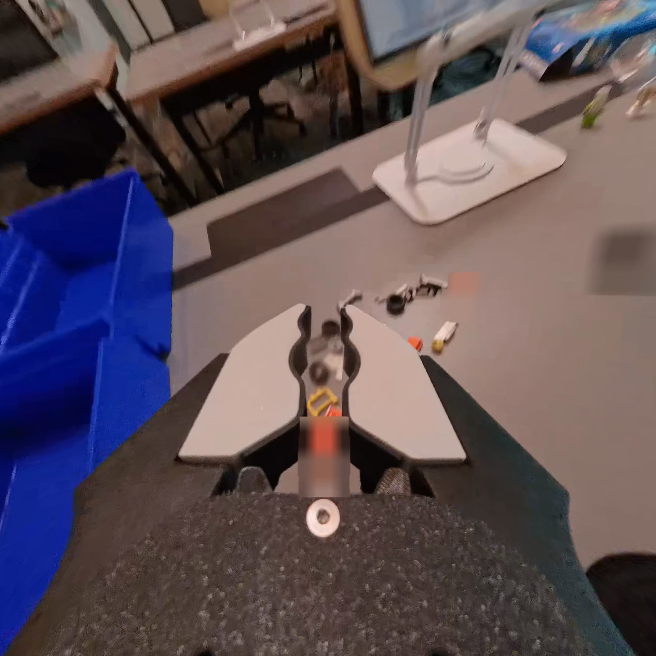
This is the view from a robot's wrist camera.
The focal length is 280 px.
Q: Figure out whether the surface at x=633, y=576 or the surface at x=474, y=264 is nearer the camera.
A: the surface at x=633, y=576
Q: Please give distance of the surface at x=506, y=418 from the surface at x=474, y=264.
A: around 174 mm
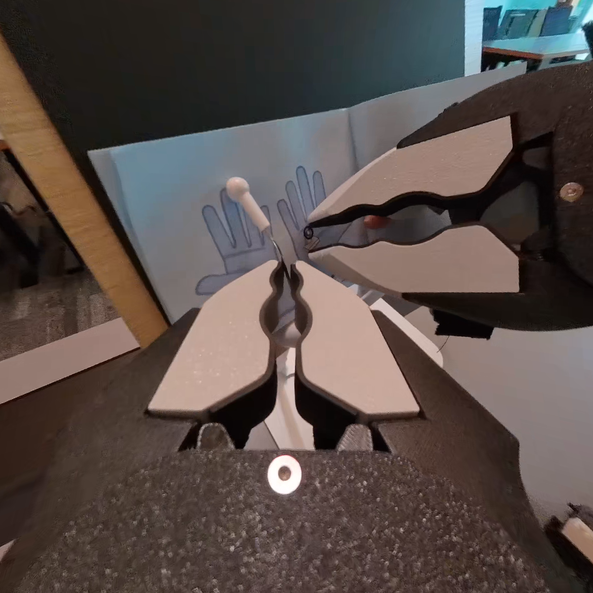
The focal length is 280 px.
Q: Figure out whether the surface at x=561, y=293 or the surface at x=436, y=412 is nearer the camera.
A: the surface at x=436, y=412
Q: Please give distance of the surface at x=540, y=427 from the surface at x=528, y=558.
A: around 347 mm
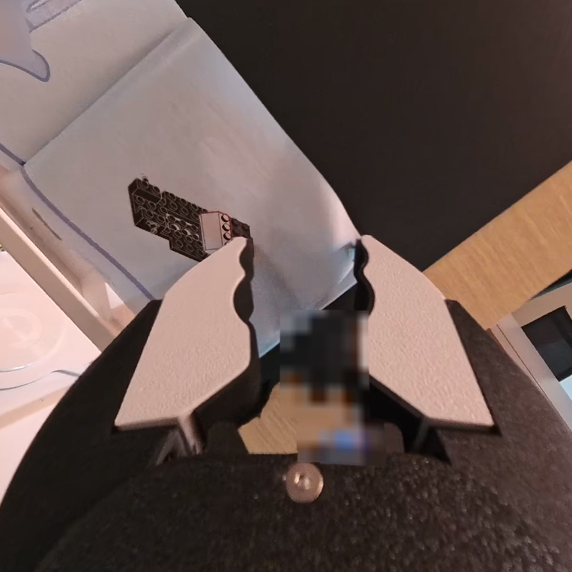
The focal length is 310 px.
Q: Please give distance of the surface at x=537, y=220 from the surface at x=426, y=367.
A: around 107 mm
